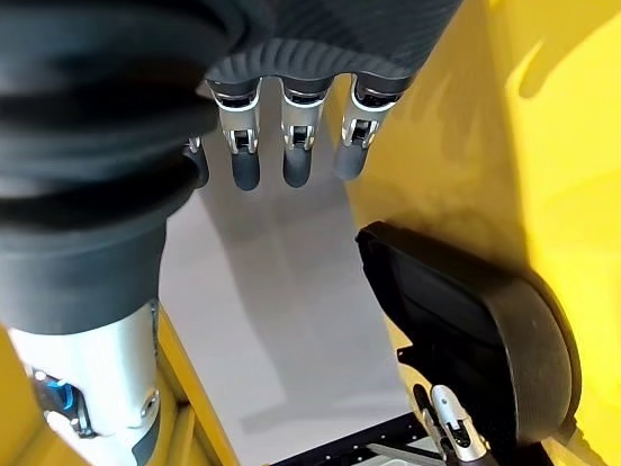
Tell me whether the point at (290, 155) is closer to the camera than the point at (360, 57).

No.

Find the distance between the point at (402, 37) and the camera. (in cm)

Roughly 8.1 centimetres.

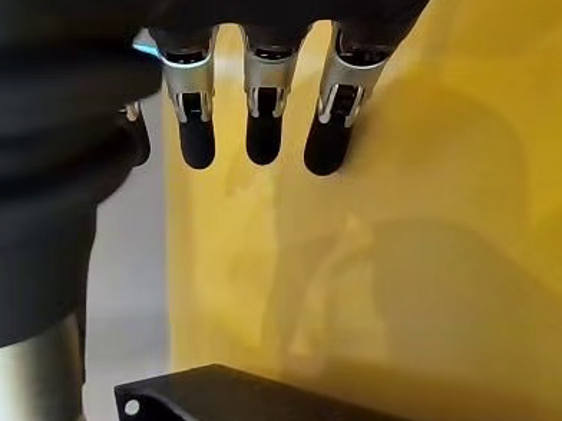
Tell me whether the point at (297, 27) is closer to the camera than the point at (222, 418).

Yes.

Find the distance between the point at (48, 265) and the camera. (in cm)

Roughly 6.2 centimetres.

